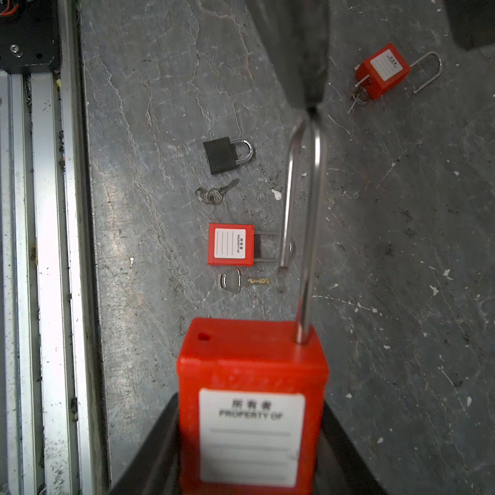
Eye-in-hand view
Horizontally, the silver key at (212, 196) is offset from the gripper to the left.
From the fingertips, the distance to the padlock at (253, 370) comes to 3.2 cm.
Looking down the gripper's axis, the fingertips are behind the silver key at (212, 196) by 22.5 cm.
